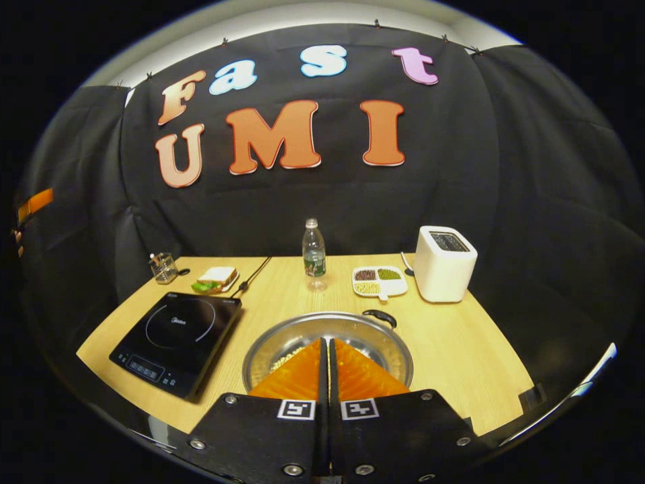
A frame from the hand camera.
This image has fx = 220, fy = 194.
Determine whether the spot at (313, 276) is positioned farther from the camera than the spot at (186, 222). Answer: No.
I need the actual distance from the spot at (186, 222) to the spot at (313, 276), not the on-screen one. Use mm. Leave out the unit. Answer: 704
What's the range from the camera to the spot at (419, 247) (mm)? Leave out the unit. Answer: 597
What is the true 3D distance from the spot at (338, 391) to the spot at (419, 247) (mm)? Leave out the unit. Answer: 590
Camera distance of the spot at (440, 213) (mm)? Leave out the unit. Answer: 783
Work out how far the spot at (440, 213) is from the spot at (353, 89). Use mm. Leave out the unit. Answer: 656
